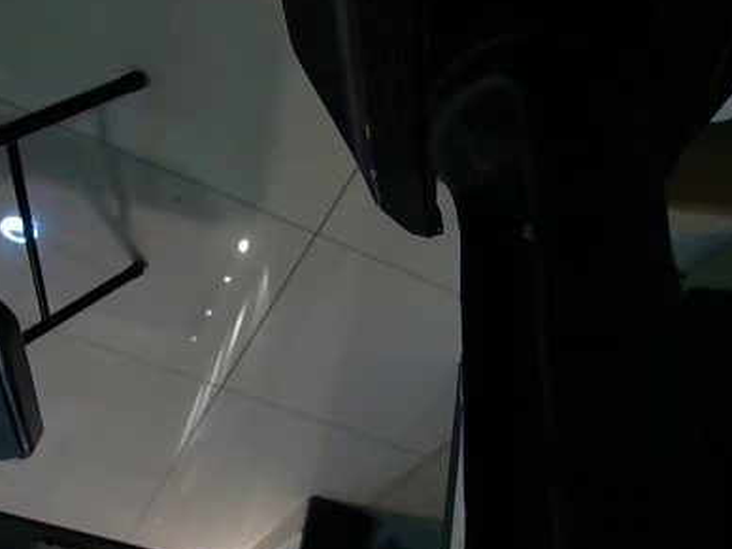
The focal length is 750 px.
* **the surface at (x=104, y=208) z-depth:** 1.20m.
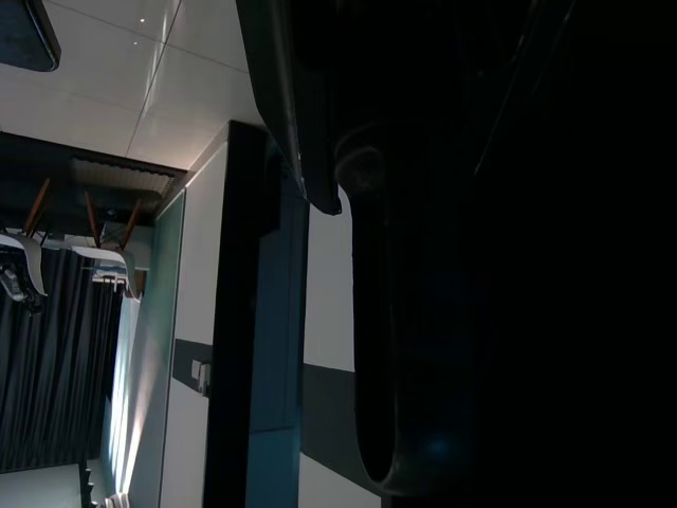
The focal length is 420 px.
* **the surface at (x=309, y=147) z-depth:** 0.07m.
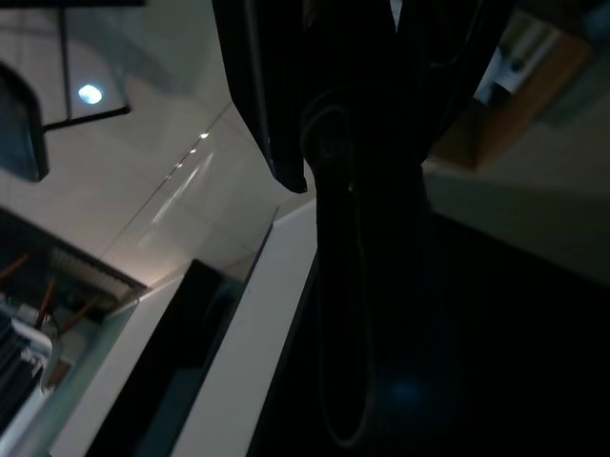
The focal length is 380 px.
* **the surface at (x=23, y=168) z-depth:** 0.92m.
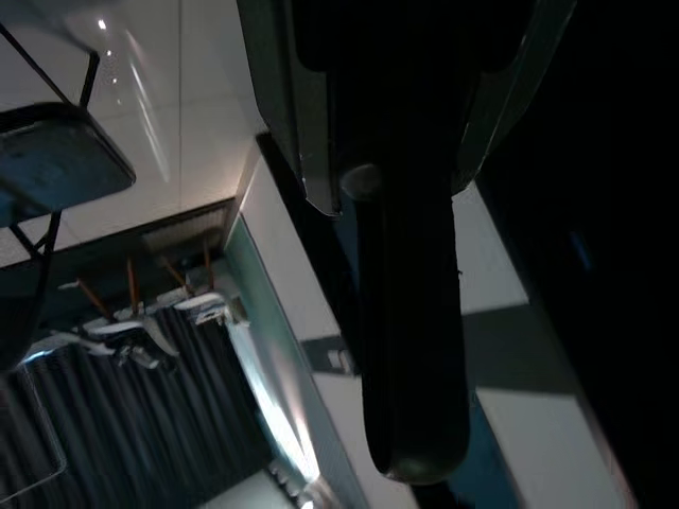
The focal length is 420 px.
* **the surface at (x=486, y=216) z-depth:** 0.94m.
